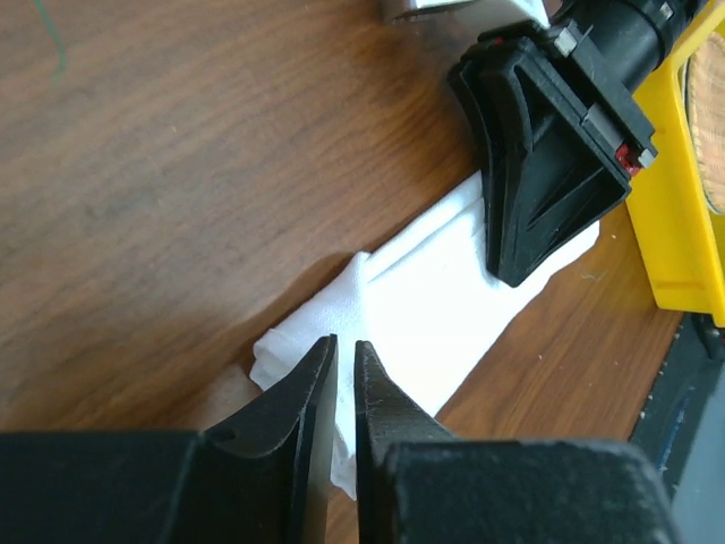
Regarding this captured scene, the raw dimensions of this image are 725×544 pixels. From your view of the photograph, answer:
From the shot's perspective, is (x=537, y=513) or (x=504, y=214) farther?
(x=504, y=214)

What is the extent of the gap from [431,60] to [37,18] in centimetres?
18.5

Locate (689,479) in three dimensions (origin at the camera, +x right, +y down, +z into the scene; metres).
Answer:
(0.348, 0.222, 0.475)

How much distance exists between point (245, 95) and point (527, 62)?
12.3cm

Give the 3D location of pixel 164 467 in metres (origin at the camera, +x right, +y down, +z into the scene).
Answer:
(-0.016, 0.015, 0.034)

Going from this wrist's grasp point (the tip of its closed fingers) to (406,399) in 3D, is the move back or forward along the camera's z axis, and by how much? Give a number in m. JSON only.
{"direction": "back", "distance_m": 0.054}

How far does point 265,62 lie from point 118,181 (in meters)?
0.081

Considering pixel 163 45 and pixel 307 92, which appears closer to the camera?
pixel 163 45

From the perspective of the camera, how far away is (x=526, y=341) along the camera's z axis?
0.997 ft

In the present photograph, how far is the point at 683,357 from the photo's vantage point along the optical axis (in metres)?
0.480

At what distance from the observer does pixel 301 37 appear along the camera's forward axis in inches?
7.92

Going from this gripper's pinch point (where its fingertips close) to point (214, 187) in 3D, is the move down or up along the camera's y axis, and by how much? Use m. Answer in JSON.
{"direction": "up", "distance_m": 0.060}

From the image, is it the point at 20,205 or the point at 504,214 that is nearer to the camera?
the point at 20,205

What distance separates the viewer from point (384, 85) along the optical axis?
0.757ft

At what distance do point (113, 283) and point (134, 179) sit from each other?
0.038 metres

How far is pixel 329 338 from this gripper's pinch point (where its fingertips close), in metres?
0.008

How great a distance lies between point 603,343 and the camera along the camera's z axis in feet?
1.227

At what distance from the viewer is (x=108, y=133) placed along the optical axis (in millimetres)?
153

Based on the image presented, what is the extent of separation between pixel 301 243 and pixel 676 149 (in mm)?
312

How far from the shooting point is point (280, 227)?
0.634 feet

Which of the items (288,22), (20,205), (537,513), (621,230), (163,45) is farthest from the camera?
(621,230)

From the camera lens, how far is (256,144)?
7.36 inches

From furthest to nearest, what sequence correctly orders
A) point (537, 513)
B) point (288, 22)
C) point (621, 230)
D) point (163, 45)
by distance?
point (621, 230)
point (288, 22)
point (163, 45)
point (537, 513)

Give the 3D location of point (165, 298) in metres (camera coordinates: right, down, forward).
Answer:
(-0.076, 0.009, 0.164)

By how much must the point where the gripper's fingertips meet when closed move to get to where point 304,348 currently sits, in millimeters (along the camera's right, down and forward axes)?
(-19, 5, 32)

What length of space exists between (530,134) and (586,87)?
0.103ft

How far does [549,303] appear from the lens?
1.061 feet
